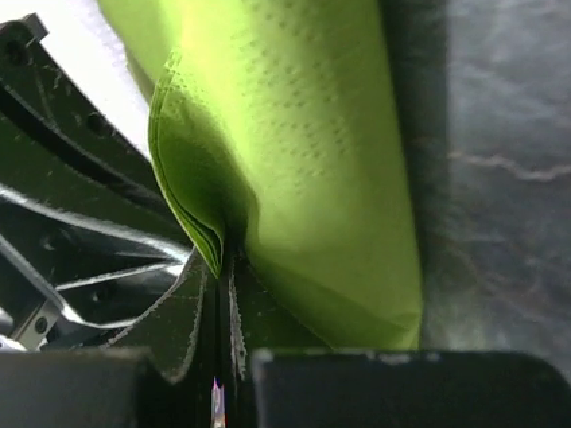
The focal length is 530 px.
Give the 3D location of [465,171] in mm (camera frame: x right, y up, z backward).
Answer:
(24, 6, -73)

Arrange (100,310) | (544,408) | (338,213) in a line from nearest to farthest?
(544,408) → (338,213) → (100,310)

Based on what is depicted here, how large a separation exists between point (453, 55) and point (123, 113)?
264 millimetres

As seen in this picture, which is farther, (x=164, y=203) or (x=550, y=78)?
(x=164, y=203)

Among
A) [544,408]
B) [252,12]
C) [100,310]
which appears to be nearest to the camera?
[544,408]

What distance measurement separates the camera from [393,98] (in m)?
0.079

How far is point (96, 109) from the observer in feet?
0.535

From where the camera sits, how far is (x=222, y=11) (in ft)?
0.262

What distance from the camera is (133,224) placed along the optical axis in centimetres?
15.1

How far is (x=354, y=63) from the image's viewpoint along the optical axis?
0.077 meters

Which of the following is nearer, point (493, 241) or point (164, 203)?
point (493, 241)

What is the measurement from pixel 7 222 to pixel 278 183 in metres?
0.102

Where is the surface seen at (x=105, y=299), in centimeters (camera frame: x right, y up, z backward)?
(-6.5, -3.1, -18.7)

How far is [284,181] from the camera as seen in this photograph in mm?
99

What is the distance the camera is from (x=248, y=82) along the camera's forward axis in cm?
8.7

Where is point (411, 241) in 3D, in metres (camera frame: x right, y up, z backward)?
(0.022, -0.005, -0.098)

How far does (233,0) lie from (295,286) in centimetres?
6.7

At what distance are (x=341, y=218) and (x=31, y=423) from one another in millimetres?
72

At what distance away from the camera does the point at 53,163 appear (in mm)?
149

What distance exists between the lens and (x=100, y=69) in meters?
0.283

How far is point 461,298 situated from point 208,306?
4.6 centimetres

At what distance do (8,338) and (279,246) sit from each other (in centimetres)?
12.0
